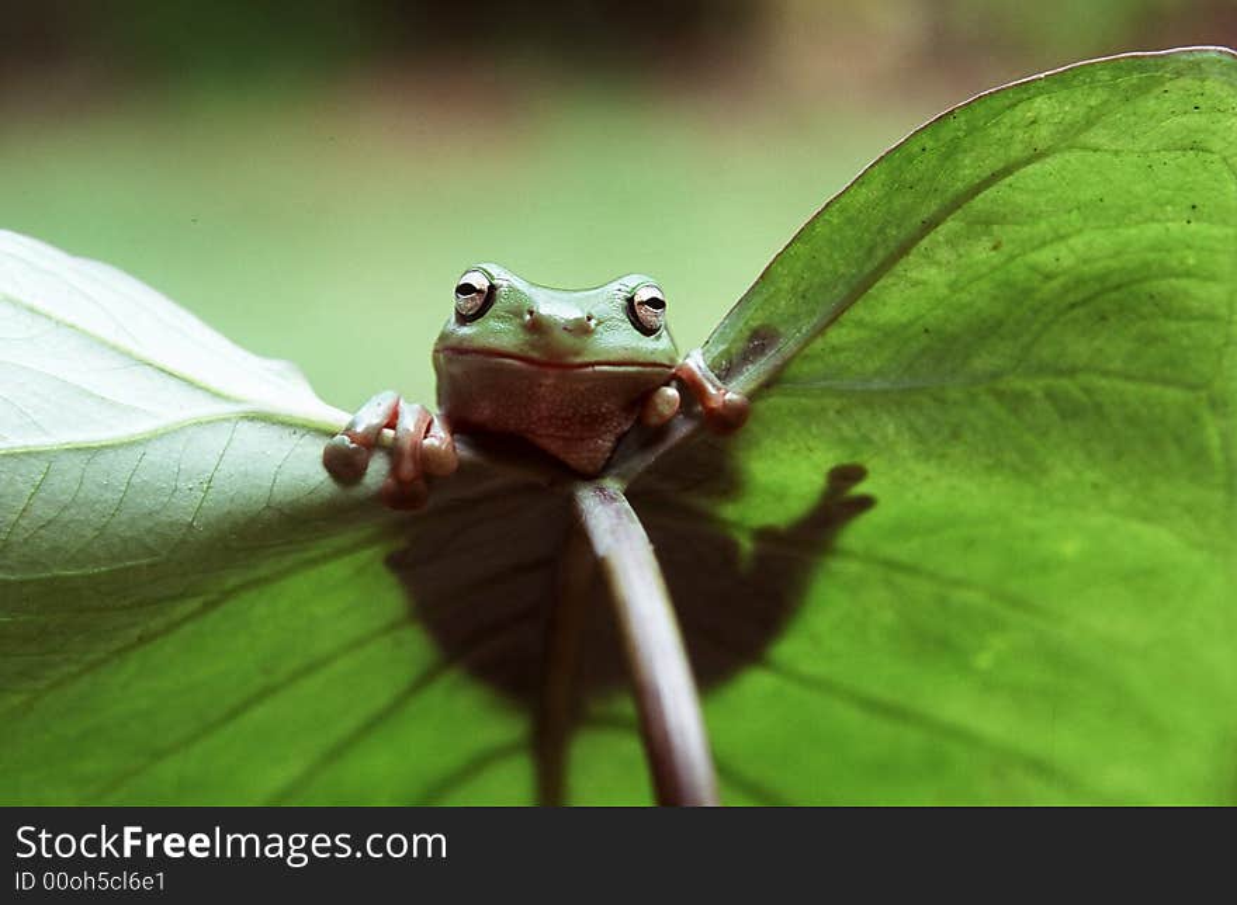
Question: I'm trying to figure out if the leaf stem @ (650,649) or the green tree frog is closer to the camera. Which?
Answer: The leaf stem.

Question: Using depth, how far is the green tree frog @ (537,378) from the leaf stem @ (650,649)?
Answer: 4.7 centimeters.

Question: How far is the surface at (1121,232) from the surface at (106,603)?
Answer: 13.7 centimeters.

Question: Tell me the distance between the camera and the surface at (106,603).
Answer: 25.5 centimeters.

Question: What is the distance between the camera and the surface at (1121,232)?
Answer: 24.4 centimeters.

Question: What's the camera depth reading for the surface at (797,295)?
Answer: 24.5 centimeters.

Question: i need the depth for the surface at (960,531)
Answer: 26.8 centimeters.

